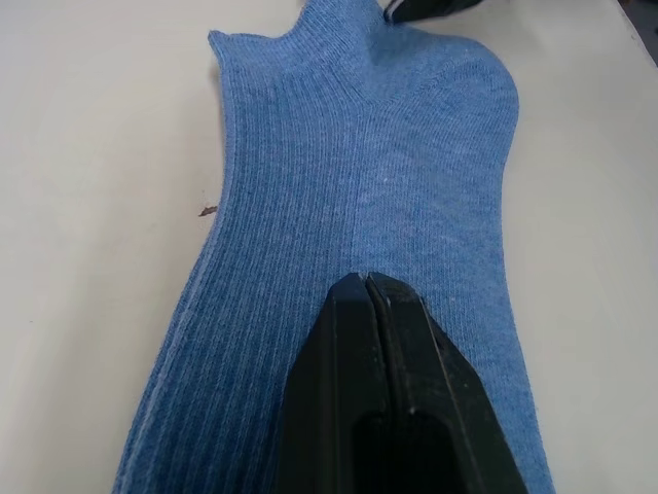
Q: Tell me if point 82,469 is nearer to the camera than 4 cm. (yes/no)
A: No.
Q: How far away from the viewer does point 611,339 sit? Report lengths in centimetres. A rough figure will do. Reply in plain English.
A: Somewhere near 10 cm.
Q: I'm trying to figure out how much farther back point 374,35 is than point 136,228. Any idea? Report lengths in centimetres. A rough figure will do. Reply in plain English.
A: Estimated 3 cm.
